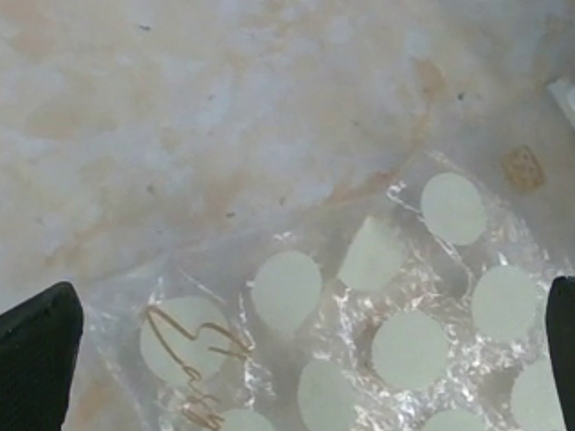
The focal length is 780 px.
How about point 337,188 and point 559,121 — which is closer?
point 337,188

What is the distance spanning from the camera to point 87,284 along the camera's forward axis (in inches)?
11.21

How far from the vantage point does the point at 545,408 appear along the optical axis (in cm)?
31.4

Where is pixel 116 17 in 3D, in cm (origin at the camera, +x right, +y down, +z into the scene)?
(-6.9, -8.0, 31.4)

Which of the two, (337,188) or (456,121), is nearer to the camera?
(337,188)

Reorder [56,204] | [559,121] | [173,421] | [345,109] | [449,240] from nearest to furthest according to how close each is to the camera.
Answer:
[173,421]
[56,204]
[449,240]
[345,109]
[559,121]

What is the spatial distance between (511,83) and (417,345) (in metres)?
0.133

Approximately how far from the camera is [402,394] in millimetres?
303

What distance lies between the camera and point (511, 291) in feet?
1.027

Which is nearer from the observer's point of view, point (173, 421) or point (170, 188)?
point (173, 421)

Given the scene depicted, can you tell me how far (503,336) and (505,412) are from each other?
0.100ft

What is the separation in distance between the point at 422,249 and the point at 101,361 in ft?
0.424

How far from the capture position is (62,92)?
30.0 cm

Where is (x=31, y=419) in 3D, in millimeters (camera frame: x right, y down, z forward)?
(-40, 32, 123)

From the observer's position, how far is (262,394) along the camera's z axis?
0.880 ft

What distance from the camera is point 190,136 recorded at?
0.309 m

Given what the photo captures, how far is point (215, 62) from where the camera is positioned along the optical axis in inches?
12.61

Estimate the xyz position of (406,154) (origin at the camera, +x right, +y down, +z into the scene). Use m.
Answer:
(0.051, -0.026, 0.333)

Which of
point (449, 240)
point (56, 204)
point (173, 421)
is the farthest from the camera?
point (449, 240)

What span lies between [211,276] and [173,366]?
0.039 m

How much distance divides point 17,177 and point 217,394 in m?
0.108

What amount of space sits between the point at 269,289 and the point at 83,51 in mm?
120

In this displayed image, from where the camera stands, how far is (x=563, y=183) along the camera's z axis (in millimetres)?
349
